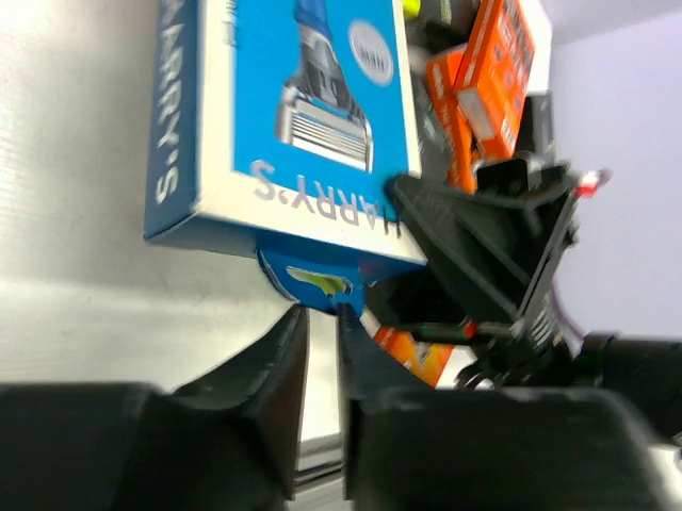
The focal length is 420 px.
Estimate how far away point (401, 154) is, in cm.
17.9
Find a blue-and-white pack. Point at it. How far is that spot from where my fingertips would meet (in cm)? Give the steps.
Where the fingertips would meet: at (324, 308), depth ≈ 14.9 cm
Blue-and-white pack: at (282, 122), depth ≈ 14.1 cm
Forward = object depth − fingertip depth = 14.1 − 14.9 = -0.8 cm
Right of the fingertips ≈ -1.4 cm
Down from the fingertips ≈ -6.3 cm
Straight-line distance = √(forward² + right² + down²) = √((-0.8)² + (-1.4)² + (-6.3)²) = 6.5 cm
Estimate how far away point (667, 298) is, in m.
0.681
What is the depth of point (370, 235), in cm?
16.0
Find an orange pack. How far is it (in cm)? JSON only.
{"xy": [491, 84], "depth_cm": 38.5}
